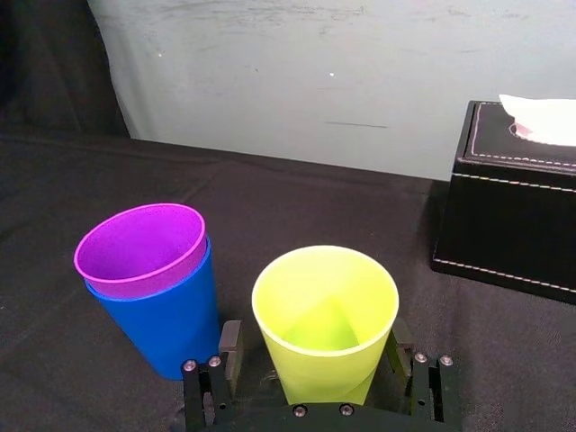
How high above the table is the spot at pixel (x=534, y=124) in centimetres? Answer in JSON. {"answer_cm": 10.4}
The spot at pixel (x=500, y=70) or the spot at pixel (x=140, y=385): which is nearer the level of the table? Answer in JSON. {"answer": "spot at pixel (x=140, y=385)"}
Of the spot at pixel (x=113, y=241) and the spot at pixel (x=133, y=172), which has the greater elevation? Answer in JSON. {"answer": "spot at pixel (x=113, y=241)"}
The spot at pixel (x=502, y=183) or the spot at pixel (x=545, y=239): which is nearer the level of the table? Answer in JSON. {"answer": "spot at pixel (x=545, y=239)"}
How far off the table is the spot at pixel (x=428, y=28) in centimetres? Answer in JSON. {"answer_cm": 11.7}
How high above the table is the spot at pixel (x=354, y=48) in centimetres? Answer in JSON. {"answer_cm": 8.8}
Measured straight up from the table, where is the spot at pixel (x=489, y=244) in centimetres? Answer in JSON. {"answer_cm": 3.6}
